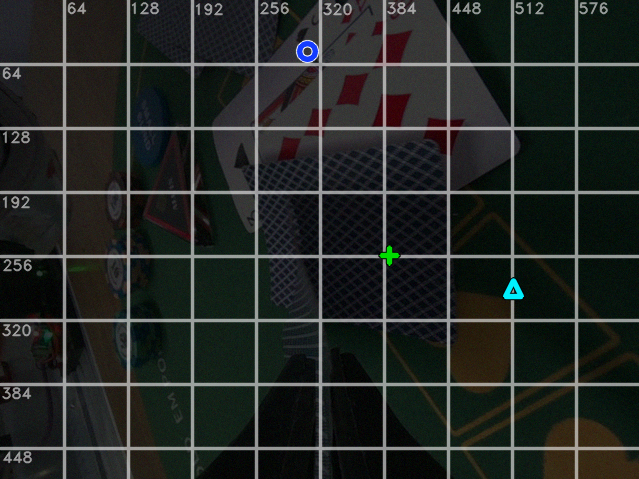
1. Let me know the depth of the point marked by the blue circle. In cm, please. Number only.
14.7
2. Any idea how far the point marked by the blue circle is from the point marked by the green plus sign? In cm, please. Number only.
8.5
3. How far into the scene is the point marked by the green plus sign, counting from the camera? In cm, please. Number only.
12.3
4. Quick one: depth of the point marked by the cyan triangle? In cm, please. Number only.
10.5
